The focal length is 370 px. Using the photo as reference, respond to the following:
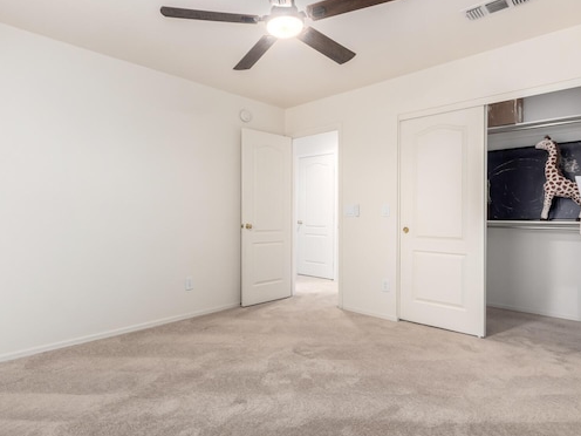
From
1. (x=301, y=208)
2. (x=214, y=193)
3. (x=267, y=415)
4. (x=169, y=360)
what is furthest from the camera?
(x=301, y=208)

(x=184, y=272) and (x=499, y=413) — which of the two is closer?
(x=499, y=413)

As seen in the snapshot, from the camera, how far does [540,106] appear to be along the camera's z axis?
13.0 ft

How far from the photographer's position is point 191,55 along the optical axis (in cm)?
319

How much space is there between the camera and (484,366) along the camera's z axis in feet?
8.86

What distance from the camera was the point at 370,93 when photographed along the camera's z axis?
397cm

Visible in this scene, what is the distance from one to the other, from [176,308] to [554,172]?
4144 mm

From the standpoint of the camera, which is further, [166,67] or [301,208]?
[301,208]

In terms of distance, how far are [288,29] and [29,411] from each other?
8.54 ft

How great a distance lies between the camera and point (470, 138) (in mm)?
3353

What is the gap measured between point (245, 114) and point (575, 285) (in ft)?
13.3

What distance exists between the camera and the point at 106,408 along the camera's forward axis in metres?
2.04

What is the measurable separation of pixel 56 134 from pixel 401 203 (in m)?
3.21

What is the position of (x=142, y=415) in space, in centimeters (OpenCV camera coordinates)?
(-81, 108, 198)

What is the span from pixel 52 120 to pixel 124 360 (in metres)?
1.98

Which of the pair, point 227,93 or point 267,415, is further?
point 227,93

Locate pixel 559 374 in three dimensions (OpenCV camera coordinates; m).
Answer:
(1.84, 1.07, 2.58)

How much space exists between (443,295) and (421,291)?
0.22m

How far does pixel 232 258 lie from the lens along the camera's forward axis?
14.0ft

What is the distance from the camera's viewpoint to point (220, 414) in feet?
6.57

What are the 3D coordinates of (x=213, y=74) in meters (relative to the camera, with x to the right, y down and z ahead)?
(-0.77, -1.44, 3.63)

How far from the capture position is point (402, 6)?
246 cm

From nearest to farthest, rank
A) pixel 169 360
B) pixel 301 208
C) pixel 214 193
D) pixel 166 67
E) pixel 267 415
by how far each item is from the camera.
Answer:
pixel 267 415 < pixel 169 360 < pixel 166 67 < pixel 214 193 < pixel 301 208
